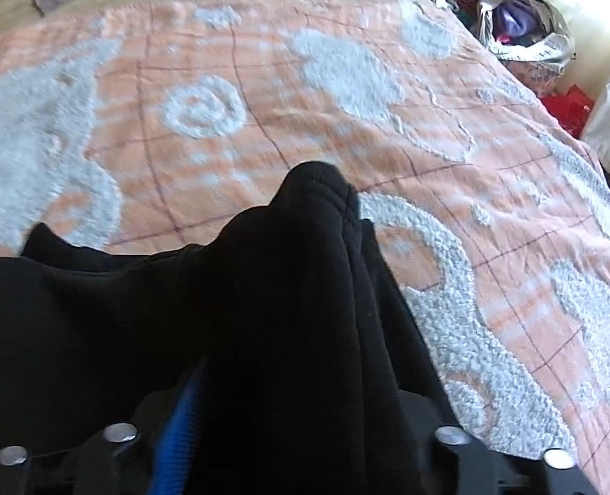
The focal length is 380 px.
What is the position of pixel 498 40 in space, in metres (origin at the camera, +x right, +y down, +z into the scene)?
(0.653, -0.701, 1.013)

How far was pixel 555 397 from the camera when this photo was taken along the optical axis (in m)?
0.18

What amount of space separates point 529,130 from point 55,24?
1.688 ft

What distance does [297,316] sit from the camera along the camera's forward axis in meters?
0.10

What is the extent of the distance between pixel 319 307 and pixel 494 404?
0.462 feet

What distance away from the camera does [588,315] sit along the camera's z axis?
0.736ft

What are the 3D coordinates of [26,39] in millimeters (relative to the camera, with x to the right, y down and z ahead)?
(-282, -224, 267)

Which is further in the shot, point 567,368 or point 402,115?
point 402,115

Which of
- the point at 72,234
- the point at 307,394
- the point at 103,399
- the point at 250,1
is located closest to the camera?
the point at 307,394

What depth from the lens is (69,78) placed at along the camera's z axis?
9.34 inches

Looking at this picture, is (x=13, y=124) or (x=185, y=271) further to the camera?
(x=13, y=124)

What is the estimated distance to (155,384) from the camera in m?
0.12

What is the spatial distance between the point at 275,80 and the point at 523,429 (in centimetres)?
29.7

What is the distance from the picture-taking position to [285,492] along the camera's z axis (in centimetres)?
7.9

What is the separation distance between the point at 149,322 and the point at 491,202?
0.24 meters

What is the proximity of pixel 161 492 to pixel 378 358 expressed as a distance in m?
0.07

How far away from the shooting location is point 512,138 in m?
0.32

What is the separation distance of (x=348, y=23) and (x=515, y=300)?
1.100ft

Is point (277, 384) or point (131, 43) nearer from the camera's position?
point (277, 384)

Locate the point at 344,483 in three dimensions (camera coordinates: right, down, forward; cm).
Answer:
(1.0, 5.3, 7.4)

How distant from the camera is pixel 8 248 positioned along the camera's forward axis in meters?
0.17

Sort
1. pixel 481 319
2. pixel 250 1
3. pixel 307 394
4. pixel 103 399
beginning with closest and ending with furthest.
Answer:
pixel 307 394 < pixel 103 399 < pixel 481 319 < pixel 250 1

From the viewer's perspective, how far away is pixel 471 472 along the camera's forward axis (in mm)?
60
